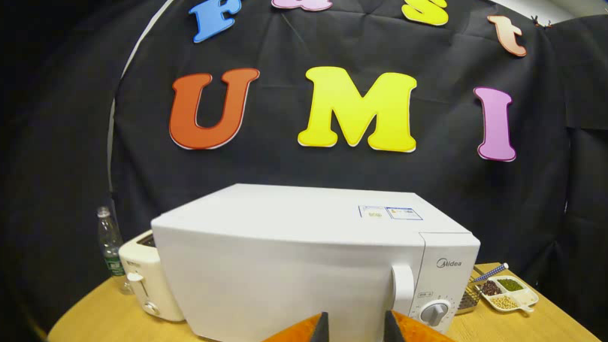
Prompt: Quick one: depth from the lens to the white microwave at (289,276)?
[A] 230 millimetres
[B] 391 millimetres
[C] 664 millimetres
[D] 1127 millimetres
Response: [A]

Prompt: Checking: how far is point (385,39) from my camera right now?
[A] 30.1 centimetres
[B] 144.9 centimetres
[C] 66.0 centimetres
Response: [C]

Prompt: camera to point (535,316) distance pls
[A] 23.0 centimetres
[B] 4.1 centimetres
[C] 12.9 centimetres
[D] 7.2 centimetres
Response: [A]

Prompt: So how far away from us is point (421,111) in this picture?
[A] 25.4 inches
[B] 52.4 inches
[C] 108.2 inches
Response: [A]

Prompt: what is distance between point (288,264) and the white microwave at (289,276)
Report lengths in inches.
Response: 0.7 inches

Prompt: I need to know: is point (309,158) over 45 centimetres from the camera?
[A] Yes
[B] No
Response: [A]

